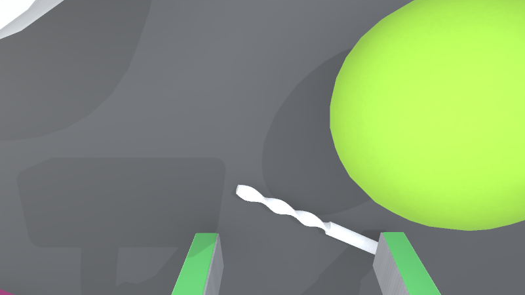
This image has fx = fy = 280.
> How far to the left or right of where the gripper is pointing is the ball at (x=453, y=109)? Give it in millimetres. Positive means right.
19
> How do I reposition the tool tip sideways and up or down so it's aimed at the drill bit at (x=309, y=219)? Give it in millimetres. Positive means right and down.
(4, -14)
> The surface at (x=17, y=273): left or right of the hand?
left
> Can you confirm the jaws are lined up with the surface at (x=86, y=143) to within 50 millimeters?
no
